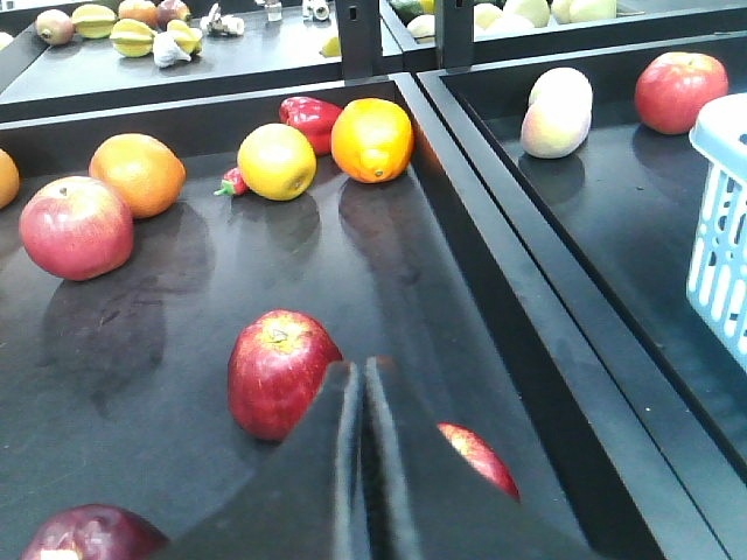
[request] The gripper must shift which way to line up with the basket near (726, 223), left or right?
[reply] right
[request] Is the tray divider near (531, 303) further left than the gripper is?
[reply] no
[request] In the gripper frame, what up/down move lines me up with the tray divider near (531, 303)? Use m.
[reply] 0.094 meters down
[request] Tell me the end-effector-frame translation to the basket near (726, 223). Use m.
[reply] 0.247 meters right, then 0.049 meters down, then 0.257 meters forward
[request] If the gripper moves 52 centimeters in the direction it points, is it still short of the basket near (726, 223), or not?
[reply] no
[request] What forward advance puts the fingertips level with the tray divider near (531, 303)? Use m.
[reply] about 0.230 meters
